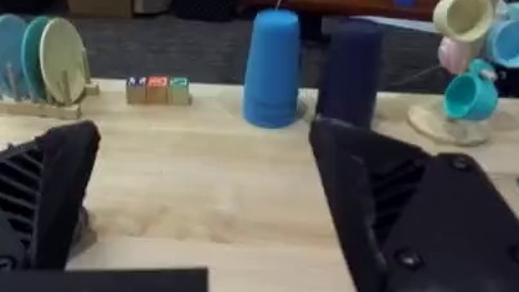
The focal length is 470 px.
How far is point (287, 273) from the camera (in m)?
0.424
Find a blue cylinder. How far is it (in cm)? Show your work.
Pixel: (270, 79)
Opposite edges: (268, 128), (277, 11)
Apparent size = √((277 − 268)² + (128 − 11)²) = 117 px
True size ≈ 15.2 cm
Depth = focal length × true size ÷ apparent size = 470 × 15.2 ÷ 117 = 61.1 cm
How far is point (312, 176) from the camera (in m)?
0.539
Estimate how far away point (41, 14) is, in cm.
344.0
